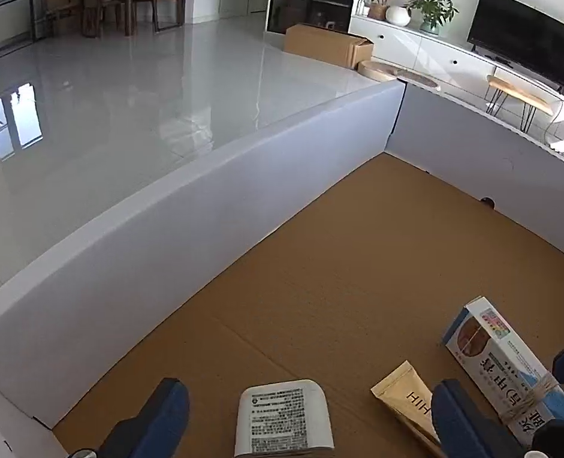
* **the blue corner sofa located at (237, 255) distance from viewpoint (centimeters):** blue corner sofa not found
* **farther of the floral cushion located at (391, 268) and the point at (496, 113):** floral cushion not found
